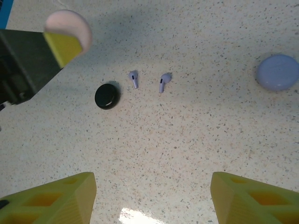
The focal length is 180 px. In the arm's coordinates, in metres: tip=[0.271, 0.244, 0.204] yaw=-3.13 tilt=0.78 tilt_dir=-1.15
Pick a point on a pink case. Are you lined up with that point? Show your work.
Pink case: pixel (70, 28)
Going straight down, the gripper lands at: (200, 166)
Offset right in the image: about -0.108 m
Offset up in the image: about 0.150 m
Image right, in the arm's axes = (cos(yaw), sin(yaw)) = (cos(-3.13), sin(-3.13)) = (-1.000, -0.012)
Image up, in the arm's axes = (-sin(yaw), cos(yaw)) = (0.012, -1.000)
Move = offset right * image right + offset up * image up = -0.108 * (-1.000, -0.012) + 0.150 * (0.012, -1.000) = (0.110, -0.149) m
Goal = tip + move = (0.271, 0.244) + (0.110, -0.149) = (0.381, 0.095) m
Distance to move = sqrt(0.110^2 + (-0.149)^2) = 0.185 m
Lined up (within 0.02 m)? 0.185 >= 0.02, so no
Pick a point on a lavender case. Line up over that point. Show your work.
Lavender case: pixel (277, 72)
Going straight down, the gripper lands at: (200, 166)
Offset right in the image: about 0.109 m
Offset up in the image: about 0.120 m
Image right, in the arm's axes = (cos(yaw), sin(yaw)) = (cos(-3.13), sin(-3.13)) = (-1.000, -0.012)
Image up, in the arm's axes = (-sin(yaw), cos(yaw)) = (0.012, -1.000)
Move = offset right * image right + offset up * image up = 0.109 * (-1.000, -0.012) + 0.120 * (0.012, -1.000) = (-0.108, -0.121) m
Goal = tip + move = (0.271, 0.244) + (-0.108, -0.121) = (0.163, 0.123) m
Distance to move = sqrt((-0.108)^2 + (-0.121)^2) = 0.162 m
Lined up already (within 0.02 m)? 0.162 >= 0.02, so no
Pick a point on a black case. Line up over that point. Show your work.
Black case: pixel (107, 95)
Going straight down, the gripper lands at: (200, 166)
Offset right in the image: about -0.154 m
Offset up in the image: about 0.124 m
Image right, in the arm's axes = (cos(yaw), sin(yaw)) = (cos(-3.13), sin(-3.13)) = (-1.000, -0.012)
Image up, in the arm's axes = (-sin(yaw), cos(yaw)) = (0.012, -1.000)
Move = offset right * image right + offset up * image up = -0.154 * (-1.000, -0.012) + 0.124 * (0.012, -1.000) = (0.155, -0.122) m
Goal = tip + move = (0.271, 0.244) + (0.155, -0.122) = (0.426, 0.122) m
Distance to move = sqrt(0.155^2 + (-0.122)^2) = 0.197 m
Lined up already (within 0.02 m)? 0.197 >= 0.02, so no
